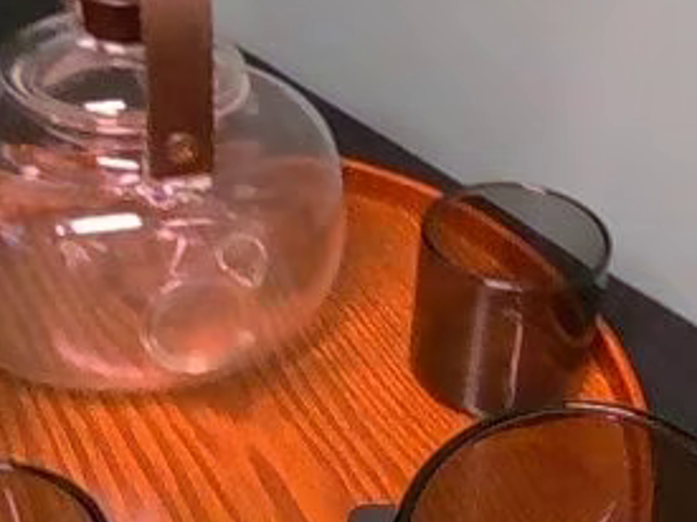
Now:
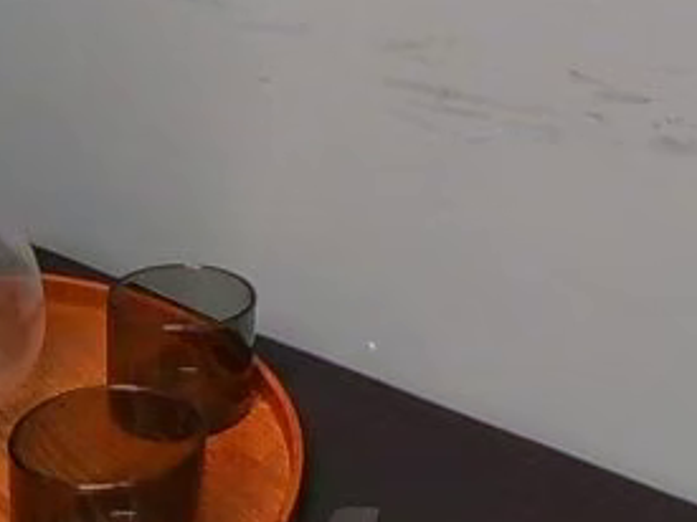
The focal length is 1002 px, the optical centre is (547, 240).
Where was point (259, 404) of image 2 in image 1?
[596, 375]
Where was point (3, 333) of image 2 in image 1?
[293, 261]
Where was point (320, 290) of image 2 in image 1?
[681, 224]
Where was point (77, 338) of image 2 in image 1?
[382, 248]
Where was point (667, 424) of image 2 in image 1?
out of view
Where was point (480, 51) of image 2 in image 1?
out of view
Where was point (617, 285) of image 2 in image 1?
out of view
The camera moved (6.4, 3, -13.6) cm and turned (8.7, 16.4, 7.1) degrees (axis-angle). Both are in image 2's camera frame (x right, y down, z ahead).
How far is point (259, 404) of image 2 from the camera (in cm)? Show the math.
In image 1: (596, 375)
Lens distortion: small
Corrected for the turn = (596, 375) rotated by (-8.7, -16.4, -7.1) degrees = (329, 552)
Shift in y = 552 - 404 = 148 px
Pixels from centre = 552 - 240 = 312 px
Depth = (focal length · move down - pixels from centre · move ahead) / shift = (1002 · 3 - 312 · (-13.6)) / 148 = (3006 - (-4243.2)) / 148 = 7249.2 / 148 = 49.0 cm
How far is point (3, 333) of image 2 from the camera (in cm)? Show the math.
In image 1: (293, 261)
Lens distortion: small
Corrected for the turn = (293, 261) rotated by (-8.7, -16.4, -7.1) degrees = (-39, 484)
Shift in y = 484 - 333 = 151 px
Pixels from centre = 484 - 240 = 244 px
Depth = (focal length · move down - pixels from centre · move ahead) / shift = (1002 · 3 - 244 · (-13.6)) / 151 = (3006 - (-3318.4)) / 151 = 6324.4 / 151 = 41.9 cm
